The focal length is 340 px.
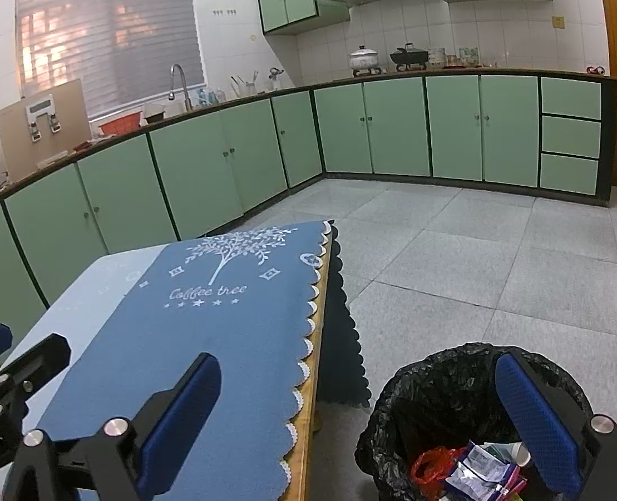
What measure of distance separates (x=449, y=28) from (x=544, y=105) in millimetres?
1082

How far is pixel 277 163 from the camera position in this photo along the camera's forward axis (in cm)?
241.6

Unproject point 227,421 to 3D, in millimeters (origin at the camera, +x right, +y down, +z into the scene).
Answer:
(-77, 151, 275)

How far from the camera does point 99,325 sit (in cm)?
45.6

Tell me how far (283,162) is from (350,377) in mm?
1943

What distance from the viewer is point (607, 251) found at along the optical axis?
1112 mm

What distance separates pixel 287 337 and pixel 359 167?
2362mm

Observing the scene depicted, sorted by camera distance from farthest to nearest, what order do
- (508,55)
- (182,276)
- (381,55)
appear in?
(381,55)
(508,55)
(182,276)

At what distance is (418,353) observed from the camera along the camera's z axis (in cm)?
94.6

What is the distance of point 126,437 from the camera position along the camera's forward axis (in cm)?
6.9

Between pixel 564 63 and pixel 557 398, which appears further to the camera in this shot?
pixel 564 63

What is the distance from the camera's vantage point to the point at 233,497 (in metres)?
0.21

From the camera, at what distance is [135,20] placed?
181.0cm

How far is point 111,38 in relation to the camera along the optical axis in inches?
68.03

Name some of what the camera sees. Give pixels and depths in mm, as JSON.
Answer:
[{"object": "black bag", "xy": [414, 378], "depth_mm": 514}]

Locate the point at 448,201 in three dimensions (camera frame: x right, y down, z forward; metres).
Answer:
(0.833, -0.299, 1.911)

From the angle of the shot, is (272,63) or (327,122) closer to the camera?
(327,122)

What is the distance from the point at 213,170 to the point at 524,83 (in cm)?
193.3
